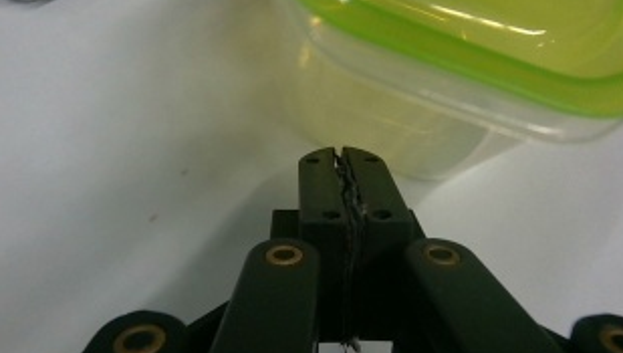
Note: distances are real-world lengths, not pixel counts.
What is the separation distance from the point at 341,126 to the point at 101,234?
0.227 feet

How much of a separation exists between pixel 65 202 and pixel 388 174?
0.267 ft

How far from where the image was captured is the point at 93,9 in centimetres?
13.7

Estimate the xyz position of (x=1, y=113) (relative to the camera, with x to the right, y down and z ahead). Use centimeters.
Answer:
(-8.6, -1.7, 11.7)

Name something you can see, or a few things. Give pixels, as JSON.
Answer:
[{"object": "container", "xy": [492, 41]}]

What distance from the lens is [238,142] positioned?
12.7cm

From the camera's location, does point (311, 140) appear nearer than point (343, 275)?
No

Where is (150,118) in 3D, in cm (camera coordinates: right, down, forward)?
(-4.7, -1.7, 12.5)

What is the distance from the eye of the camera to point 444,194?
13.2 cm

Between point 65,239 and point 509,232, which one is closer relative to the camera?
point 65,239

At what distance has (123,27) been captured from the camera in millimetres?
137

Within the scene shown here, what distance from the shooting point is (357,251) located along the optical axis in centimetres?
7.8

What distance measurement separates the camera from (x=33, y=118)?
0.12 meters

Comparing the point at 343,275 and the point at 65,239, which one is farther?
the point at 65,239

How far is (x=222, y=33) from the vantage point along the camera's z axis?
0.469ft

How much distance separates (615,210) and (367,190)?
0.10 m

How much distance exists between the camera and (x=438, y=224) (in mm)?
126
